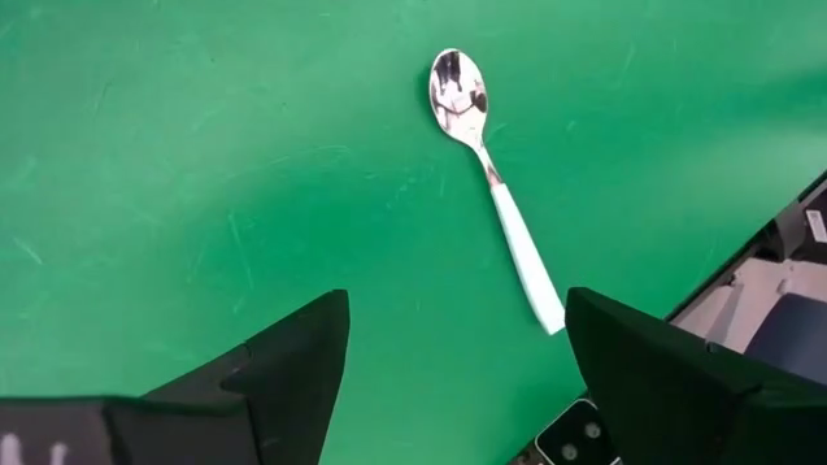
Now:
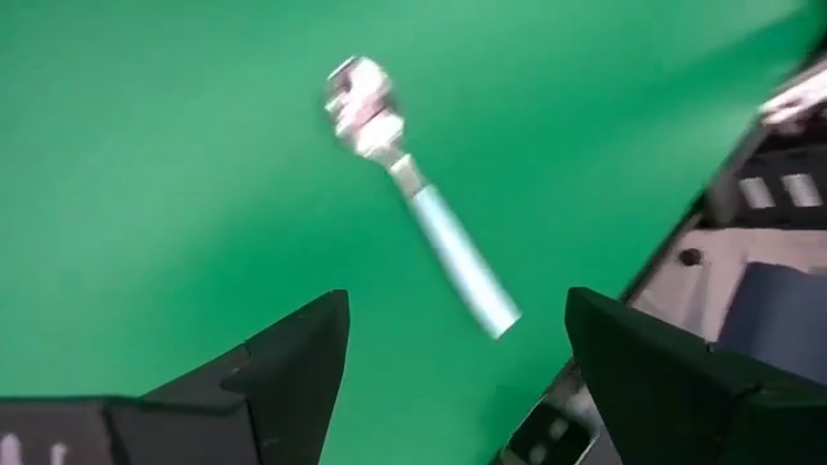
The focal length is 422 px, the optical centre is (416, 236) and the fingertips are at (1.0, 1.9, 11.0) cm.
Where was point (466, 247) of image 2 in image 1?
[527, 245]
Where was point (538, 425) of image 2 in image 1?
[572, 423]
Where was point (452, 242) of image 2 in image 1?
[516, 238]
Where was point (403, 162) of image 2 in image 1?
[484, 156]
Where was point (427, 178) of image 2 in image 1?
[501, 176]
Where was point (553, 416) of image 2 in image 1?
[591, 415]
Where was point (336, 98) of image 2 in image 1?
[434, 86]
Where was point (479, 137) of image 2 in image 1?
[562, 137]
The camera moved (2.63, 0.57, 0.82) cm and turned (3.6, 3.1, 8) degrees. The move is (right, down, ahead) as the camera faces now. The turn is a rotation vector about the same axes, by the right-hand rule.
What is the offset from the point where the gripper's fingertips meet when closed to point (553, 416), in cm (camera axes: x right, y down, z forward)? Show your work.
In image 1: (591, 415)
Lens distortion: small
With the camera's turn undone = (591, 415) rotated by (-3.6, -3.1, -8) degrees = (594, 418)
Shift in x = 594 - 553 = 41 px
Pixels from centre = 594 - 416 = 178 px
Depth = (focal length * move right - pixels from centre * move ahead) / shift = (422 * 2.63 - 178 * 0.82) / 41 = (1109.86 - 145.96) / 41 = 963.9 / 41 = 23.5 cm
Right of the camera = (x - centre x) * depth / focal length = (553 - 416) * 23.5 / 422 = 7.6 cm
Down from the camera = (y - centre y) * depth / focal length = (416 - 236) * 23.5 / 422 = 10.0 cm
From the fingertips = (right, down, depth) - fingertips = (7.6, 10.0, 23.5) - (1.0, 1.9, 11.0) = (6.6, 8.1, 12.5) cm
Would the fingertips close on that exact spot? no
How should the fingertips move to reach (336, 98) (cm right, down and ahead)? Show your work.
In image 1: (434, 86)
Lens distortion: small
With the camera's turn undone = (434, 86) rotated by (-3.6, -3.1, -8) degrees = (392, 116)
Shift in x = 392 - 336 = 56 px
Pixels from centre = 392 - 416 = -24 px
Depth = (focal length * move right - pixels from centre * move ahead) / shift = (422 * 2.63 - (-24) * 0.82) / 56 = (1109.86 - (-19.68)) / 56 = 1129.54 / 56 = 20.2 cm
Right of the camera = (x - centre x) * depth / focal length = (336 - 416) * 20.2 / 422 = -3.8 cm
Down from the camera = (y - centre y) * depth / focal length = (98 - 236) * 20.2 / 422 = -6.6 cm
From the fingertips = (right, down, depth) - fingertips = (-3.8, -6.6, 20.2) - (1.0, 1.9, 11.0) = (-4.8, -8.5, 9.2) cm
Would the fingertips close on that exact spot? no
